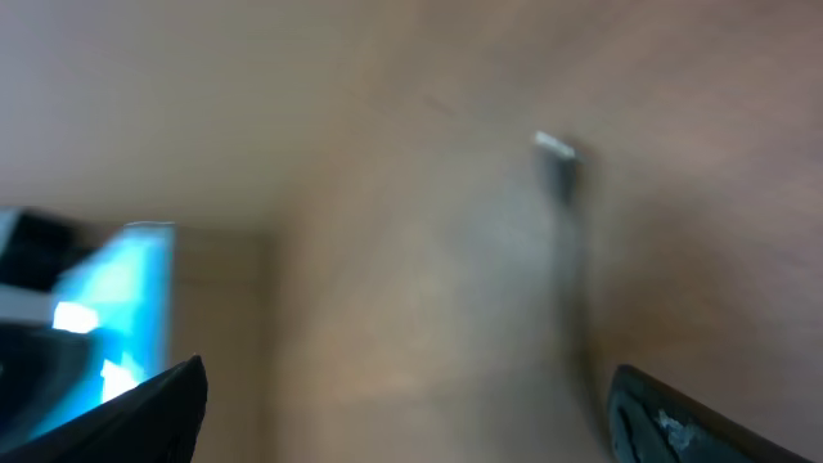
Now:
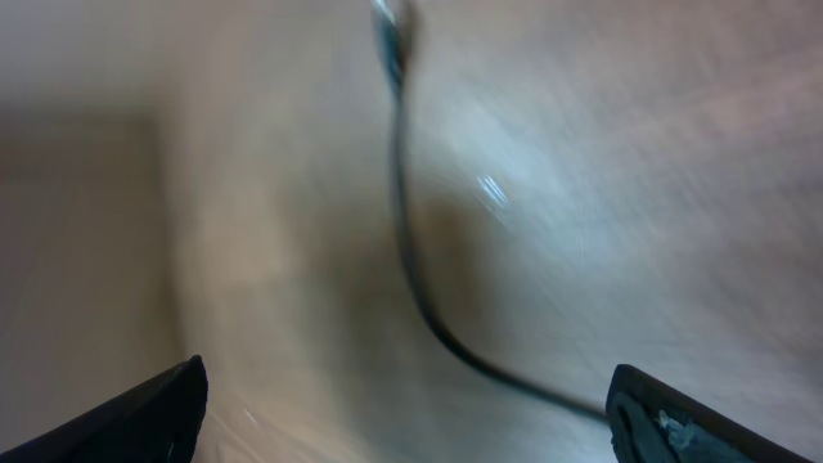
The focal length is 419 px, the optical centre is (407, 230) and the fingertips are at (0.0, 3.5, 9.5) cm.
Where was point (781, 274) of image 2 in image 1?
out of view
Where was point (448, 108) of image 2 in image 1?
[628, 233]
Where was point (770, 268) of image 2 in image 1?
out of view
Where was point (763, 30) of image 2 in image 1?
out of view
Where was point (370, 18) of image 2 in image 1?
[534, 155]
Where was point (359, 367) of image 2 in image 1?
out of view
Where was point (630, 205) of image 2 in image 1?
out of view
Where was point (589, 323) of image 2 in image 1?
out of view
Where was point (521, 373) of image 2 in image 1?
out of view
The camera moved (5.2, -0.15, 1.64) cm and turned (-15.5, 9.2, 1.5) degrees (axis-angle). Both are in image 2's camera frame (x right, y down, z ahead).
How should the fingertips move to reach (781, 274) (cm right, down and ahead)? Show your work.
Same point in image 1: out of view, so can't triangulate
Depth by eye ≈ 10.1 cm
Right of the camera = (x − centre x) × depth ÷ focal length = (781 − 407) × 10.1 ÷ 419 = 9.0 cm
Down from the camera = (y − centre y) × depth ÷ focal length = (274 − 230) × 10.1 ÷ 419 = 1.1 cm
Offset = (right, down, depth) − fingertips = (9.0, 1.1, 10.1) − (0.0, 3.5, 9.5) = (9.0, -2.4, 0.6) cm
Between the fingers? no
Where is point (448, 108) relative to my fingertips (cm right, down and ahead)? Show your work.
Same point in image 1: (628, 233)
Lens distortion: small
Without the rotation = (628, 233) rotated by (15.5, -9.2, -1.5) degrees = (552, 116)
Shift in x = 552 − 448 = 104 px
Pixels from centre = 552 − 407 = 145 px
Depth = (focal length × move right − pixels from centre × move ahead) ÷ shift = (419 × 5.2 − 145 × 1.64) ÷ 104 = (2178.8 − 237.8) ÷ 104 = 1941 ÷ 104 = 18.7 cm
Right of the camera = (x − centre x) × depth ÷ focal length = (448 − 407) × 18.7 ÷ 419 = 1.8 cm
Down from the camera = (y − centre y) × depth ÷ focal length = (108 − 230) × 18.7 ÷ 419 = -5.4 cm
Offset = (right, down, depth) − fingertips = (1.8, -5.4, 18.7) − (0.0, 3.5, 9.5) = (1.8, -8.9, 9.2) cm
Between the fingers? no
